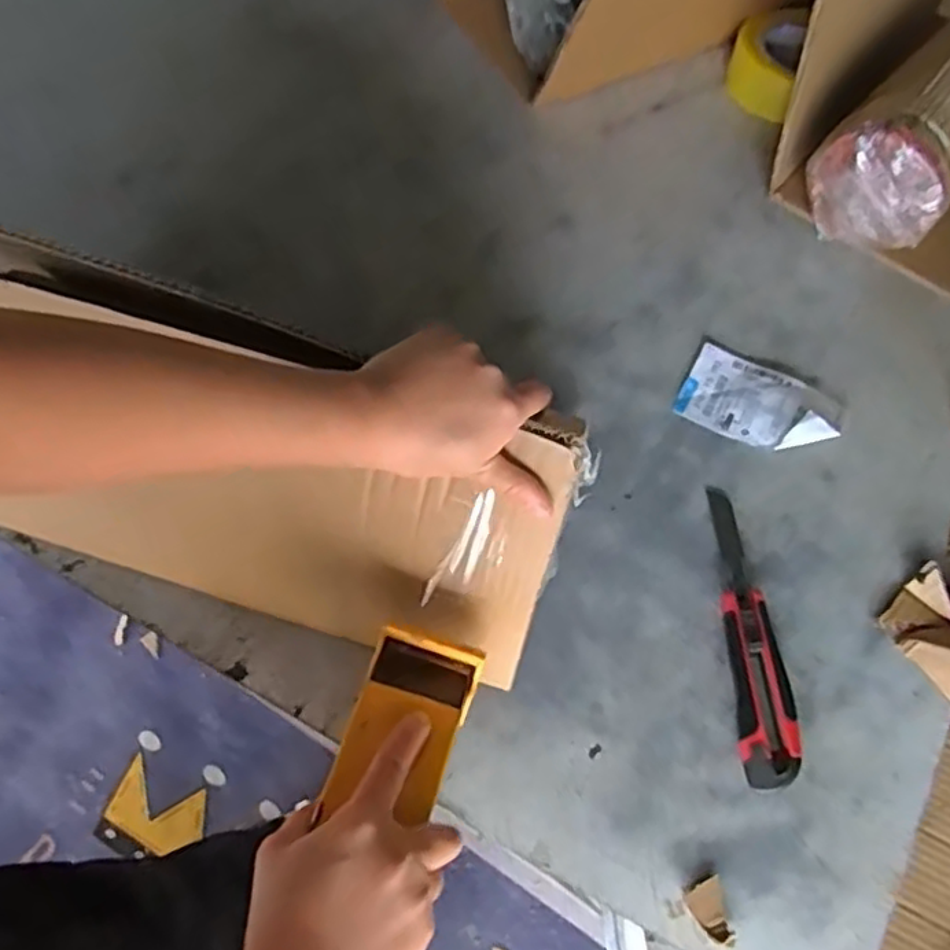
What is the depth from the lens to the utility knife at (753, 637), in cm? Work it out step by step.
Opposite edges: (727, 495), (764, 790)
Real size across the line of sight ≈ 21.0 cm
Size in the image = √((764 − 727)² + (790 − 495)²) = 297 px
Focal length ≈ 790 px
Depth = focal length × real size ÷ size in the image = 790 × 21.0 ÷ 297 = 55.9 cm
